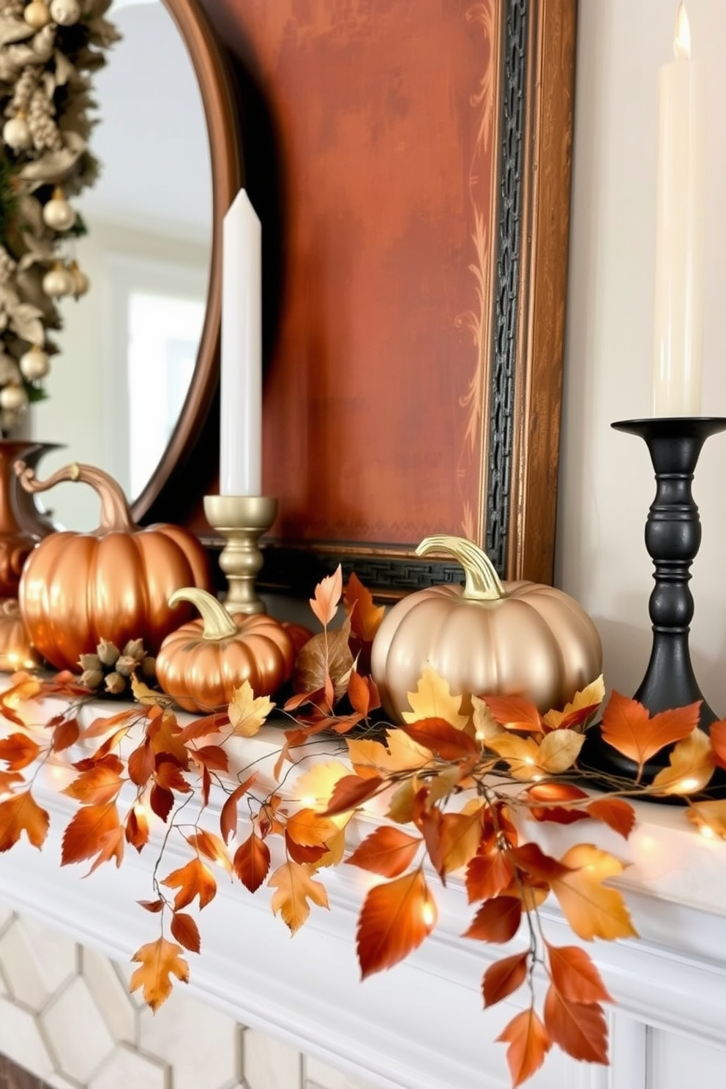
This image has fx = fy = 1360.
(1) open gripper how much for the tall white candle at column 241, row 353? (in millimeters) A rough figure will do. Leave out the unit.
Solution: 27
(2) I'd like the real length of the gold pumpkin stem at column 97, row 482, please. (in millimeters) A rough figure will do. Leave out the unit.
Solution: 103
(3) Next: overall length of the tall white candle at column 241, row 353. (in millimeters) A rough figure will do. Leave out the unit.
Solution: 212
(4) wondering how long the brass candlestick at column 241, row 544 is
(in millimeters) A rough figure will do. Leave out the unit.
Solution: 82
